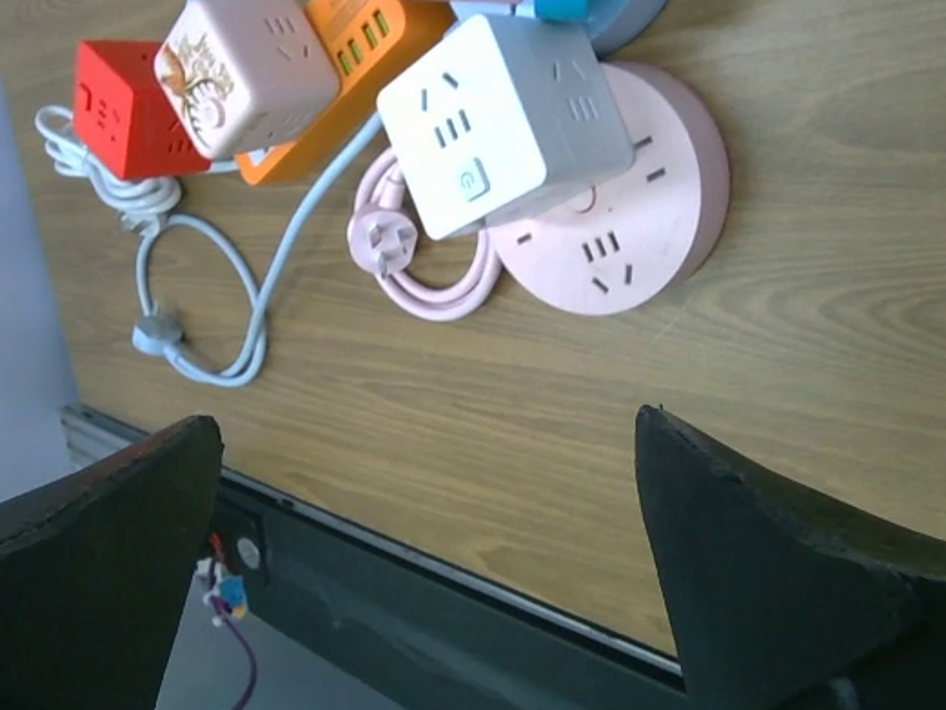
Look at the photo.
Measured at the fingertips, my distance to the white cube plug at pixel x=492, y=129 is 12.0 centimeters.
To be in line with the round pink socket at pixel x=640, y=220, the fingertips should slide 7.7 centimeters right.
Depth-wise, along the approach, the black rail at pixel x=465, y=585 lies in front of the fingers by 8.3 centimeters.
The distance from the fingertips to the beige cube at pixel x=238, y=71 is 22.4 centimeters.
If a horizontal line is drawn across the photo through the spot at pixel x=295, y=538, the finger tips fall above it.
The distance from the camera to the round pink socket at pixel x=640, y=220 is 27.0 centimeters.
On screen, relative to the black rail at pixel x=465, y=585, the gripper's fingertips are higher.
